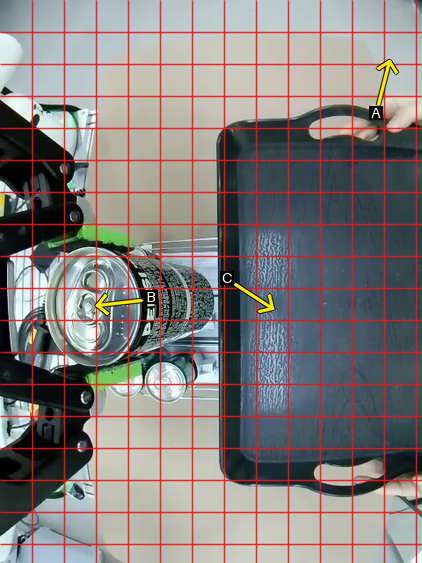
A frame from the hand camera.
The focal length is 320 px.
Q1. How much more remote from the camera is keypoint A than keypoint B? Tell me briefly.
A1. Roughly 117.2 cm farther from the camera.

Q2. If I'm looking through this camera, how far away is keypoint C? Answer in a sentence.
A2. The camera is 32.3 cm from keypoint C.

